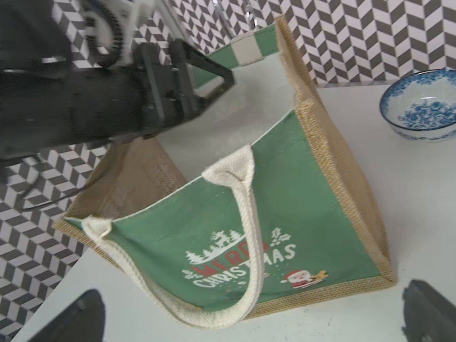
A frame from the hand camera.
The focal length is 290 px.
TCP to the canvas bag at x=280, y=204 along tool axis	131 mm
the canvas bag at x=280, y=204 lateral side	right
